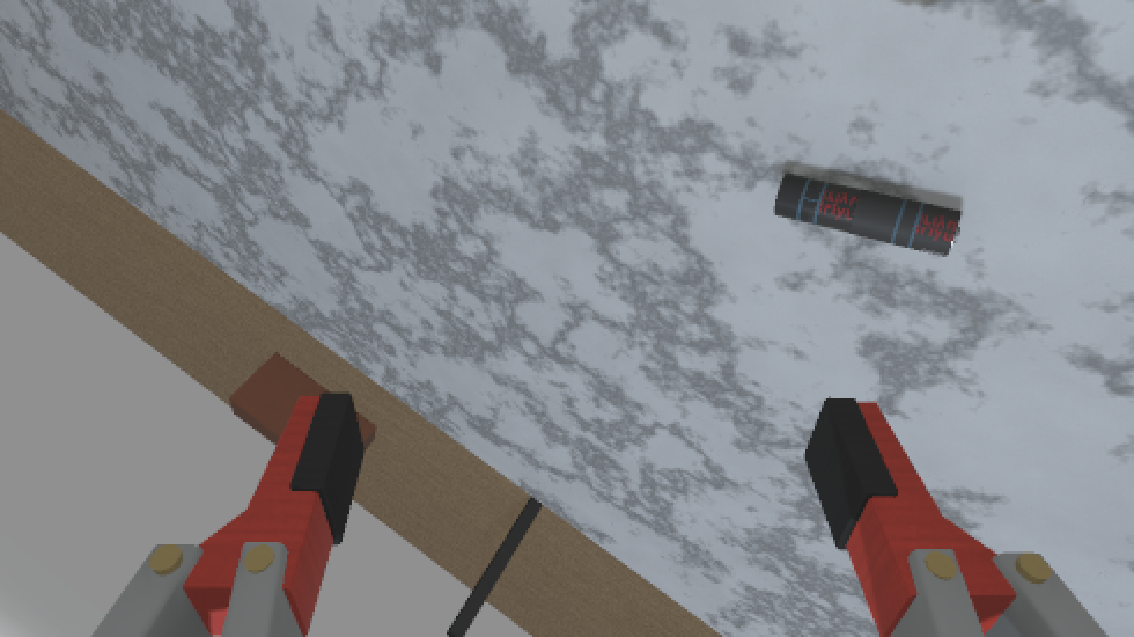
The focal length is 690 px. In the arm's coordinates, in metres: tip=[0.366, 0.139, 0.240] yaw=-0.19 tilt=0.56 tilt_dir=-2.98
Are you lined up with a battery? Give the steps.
Battery: pixel (869, 214)
Spot straight below the gripper: (816, 46)
Offset right in the picture ≈ 0.040 m
Offset up in the picture ≈ -0.051 m
Picture right, in the arm's axes = (cos(yaw), sin(yaw)) = (cos(-0.19), sin(-0.19)) = (0.982, -0.189)
Picture up, in the arm's axes = (-sin(yaw), cos(yaw)) = (0.189, 0.982)
Move = offset right · picture right + offset up · picture up = 0.040 · (0.982, -0.189) + (-0.051) · (0.189, 0.982) = (0.030, -0.058) m
New position = tip + move = (0.366, 0.139) + (0.030, -0.058) = (0.396, 0.081) m
Distance to move = √(0.030² + (-0.058)²) = 0.065 m
Lined up (within 0.02 m)? 0.065 ≥ 0.02, so no
